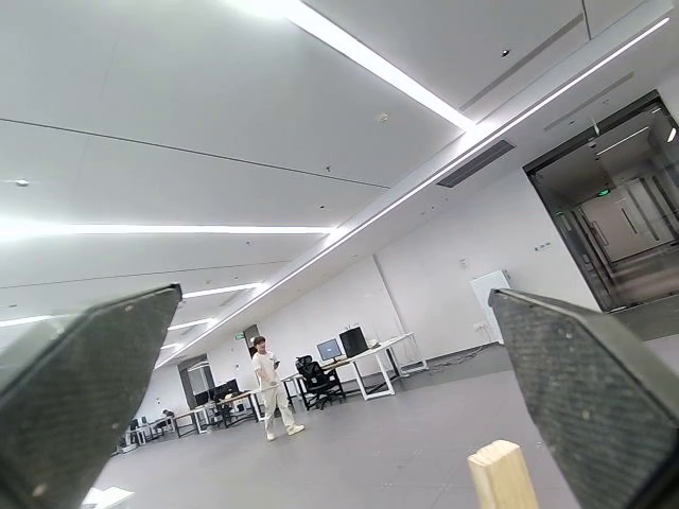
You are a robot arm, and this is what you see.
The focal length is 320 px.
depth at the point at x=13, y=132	165 centimeters
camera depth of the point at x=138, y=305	8 centimeters
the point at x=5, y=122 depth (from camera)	159 centimeters
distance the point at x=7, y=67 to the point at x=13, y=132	41 centimeters
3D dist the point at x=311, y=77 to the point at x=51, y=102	141 centimeters
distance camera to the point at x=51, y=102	160 centimeters
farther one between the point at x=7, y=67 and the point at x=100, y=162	the point at x=100, y=162
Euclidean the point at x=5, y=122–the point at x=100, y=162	50 centimeters
